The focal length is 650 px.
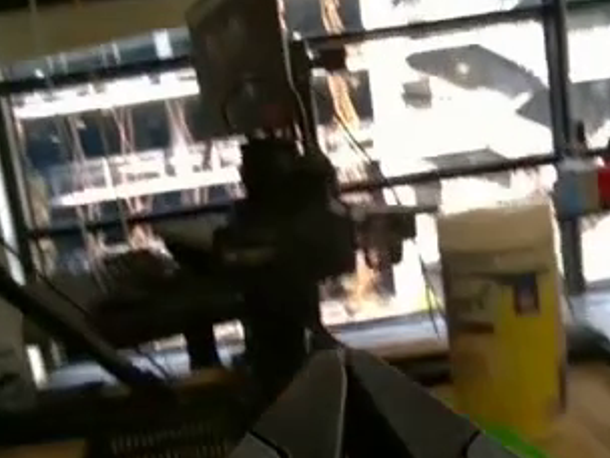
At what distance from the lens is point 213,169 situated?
3.48 m

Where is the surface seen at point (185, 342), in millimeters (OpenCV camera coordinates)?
(-199, 189, 1067)

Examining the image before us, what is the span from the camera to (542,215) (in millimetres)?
570

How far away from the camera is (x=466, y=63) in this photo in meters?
3.58

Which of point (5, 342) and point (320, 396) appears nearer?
point (320, 396)

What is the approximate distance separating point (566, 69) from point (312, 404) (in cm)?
386.1

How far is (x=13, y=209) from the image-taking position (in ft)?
11.31

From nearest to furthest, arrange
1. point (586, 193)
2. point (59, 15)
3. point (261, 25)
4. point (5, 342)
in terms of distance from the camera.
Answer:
point (5, 342)
point (261, 25)
point (586, 193)
point (59, 15)

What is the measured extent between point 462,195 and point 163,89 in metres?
1.72

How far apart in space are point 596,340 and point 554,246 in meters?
0.25

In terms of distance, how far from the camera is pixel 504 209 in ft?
1.87

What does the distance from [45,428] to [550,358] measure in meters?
0.55

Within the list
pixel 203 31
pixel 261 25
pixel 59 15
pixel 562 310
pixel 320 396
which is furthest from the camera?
pixel 59 15

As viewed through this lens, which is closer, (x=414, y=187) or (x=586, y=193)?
(x=586, y=193)

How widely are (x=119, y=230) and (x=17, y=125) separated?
763 millimetres

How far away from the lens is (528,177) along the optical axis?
3.62 meters

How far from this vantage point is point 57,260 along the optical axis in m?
3.50

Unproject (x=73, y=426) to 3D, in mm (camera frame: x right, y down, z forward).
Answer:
(-269, 229, 733)

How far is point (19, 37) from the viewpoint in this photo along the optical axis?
10.766 feet

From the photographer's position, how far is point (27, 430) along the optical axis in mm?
729

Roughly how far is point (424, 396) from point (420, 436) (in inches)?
0.49

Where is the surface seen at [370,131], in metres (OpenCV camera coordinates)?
(0.355, -0.530, 3.613)

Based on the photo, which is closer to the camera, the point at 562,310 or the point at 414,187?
the point at 562,310
